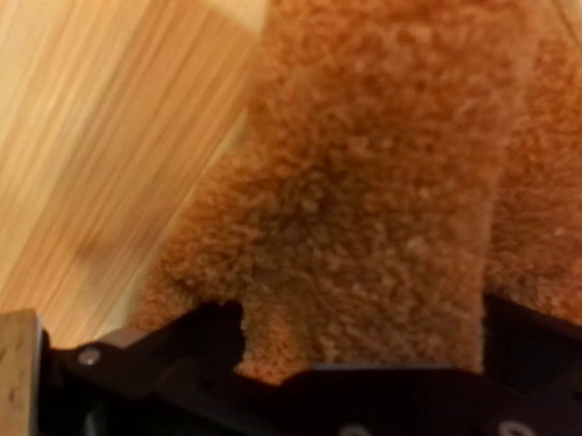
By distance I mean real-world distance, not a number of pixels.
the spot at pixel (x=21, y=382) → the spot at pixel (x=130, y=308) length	53 millimetres.
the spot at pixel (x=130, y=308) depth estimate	133 millimetres.
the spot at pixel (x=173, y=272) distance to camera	119 millimetres.
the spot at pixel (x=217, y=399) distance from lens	77 millimetres.
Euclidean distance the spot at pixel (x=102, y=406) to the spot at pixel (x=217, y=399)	25 millimetres.
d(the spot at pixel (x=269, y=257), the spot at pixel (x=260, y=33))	54 millimetres.
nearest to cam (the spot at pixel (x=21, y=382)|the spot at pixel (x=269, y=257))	The spot at pixel (x=21, y=382).
